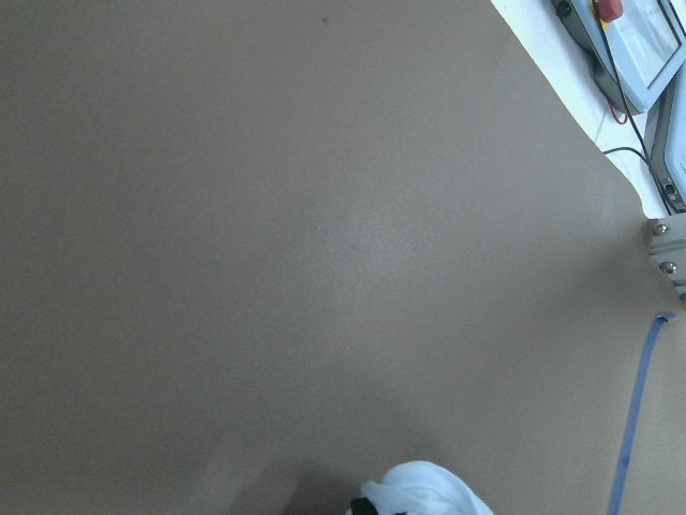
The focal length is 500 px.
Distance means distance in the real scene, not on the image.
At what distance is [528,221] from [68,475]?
0.238 meters

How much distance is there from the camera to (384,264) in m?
0.209

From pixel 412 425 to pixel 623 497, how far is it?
163 millimetres

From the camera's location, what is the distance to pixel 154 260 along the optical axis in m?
0.156

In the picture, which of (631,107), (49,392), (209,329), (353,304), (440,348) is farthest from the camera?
(631,107)

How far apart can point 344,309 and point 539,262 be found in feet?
0.437

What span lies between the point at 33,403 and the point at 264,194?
0.316 ft

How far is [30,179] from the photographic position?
0.461ft

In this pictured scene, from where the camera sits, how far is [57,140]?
0.480ft

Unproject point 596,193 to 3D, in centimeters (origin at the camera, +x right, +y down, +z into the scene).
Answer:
(16.2, -4.3, 31.9)

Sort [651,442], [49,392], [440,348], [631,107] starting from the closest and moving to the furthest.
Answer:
[49,392] → [440,348] → [651,442] → [631,107]

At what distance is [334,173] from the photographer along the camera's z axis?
0.203 m

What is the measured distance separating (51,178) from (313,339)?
0.323 feet

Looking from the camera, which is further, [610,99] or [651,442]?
[610,99]

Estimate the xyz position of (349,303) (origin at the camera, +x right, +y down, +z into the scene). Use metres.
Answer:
(0.003, 0.017, 0.196)

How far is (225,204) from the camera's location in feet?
0.569

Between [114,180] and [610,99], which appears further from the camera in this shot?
[610,99]

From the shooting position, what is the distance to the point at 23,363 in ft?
0.432

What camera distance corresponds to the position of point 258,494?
6.35 inches

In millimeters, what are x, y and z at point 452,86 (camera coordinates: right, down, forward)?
(56, -89, 256)

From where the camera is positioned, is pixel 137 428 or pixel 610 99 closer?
pixel 137 428

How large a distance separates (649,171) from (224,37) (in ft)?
1.981

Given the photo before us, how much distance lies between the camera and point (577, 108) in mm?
543
